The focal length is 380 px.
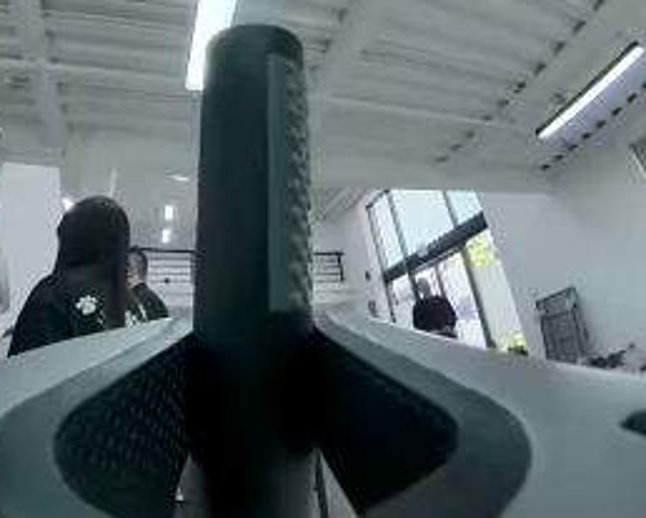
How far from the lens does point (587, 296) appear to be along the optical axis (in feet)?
14.648

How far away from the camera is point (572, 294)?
4.628 m

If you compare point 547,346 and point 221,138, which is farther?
point 547,346

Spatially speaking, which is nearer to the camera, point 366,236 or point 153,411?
point 153,411

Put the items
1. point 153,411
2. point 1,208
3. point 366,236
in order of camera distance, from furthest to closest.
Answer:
1. point 366,236
2. point 1,208
3. point 153,411

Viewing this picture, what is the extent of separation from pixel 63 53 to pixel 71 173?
1029 millimetres

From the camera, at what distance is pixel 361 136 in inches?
131.59

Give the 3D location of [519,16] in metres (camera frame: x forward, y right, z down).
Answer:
(2.199, 1.459, -1.572)

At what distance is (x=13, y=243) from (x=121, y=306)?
2304 millimetres

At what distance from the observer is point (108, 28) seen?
66.91 inches

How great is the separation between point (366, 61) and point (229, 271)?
2.683m

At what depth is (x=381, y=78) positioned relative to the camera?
258.9 cm

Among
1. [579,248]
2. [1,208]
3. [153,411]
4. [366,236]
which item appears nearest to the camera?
[153,411]

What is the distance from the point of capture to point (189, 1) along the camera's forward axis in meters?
1.649

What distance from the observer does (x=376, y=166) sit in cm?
369.7

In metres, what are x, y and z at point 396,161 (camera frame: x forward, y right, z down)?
(3.811, 0.774, -0.966)

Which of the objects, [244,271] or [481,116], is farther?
[481,116]

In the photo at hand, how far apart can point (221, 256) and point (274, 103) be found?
0.142ft

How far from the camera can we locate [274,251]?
10.0cm

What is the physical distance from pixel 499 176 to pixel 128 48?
4258 millimetres

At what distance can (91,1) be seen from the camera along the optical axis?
4.856 feet

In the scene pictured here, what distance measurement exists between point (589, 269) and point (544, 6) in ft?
11.098

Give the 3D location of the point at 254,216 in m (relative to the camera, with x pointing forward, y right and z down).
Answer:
(0.096, -0.017, -0.011)
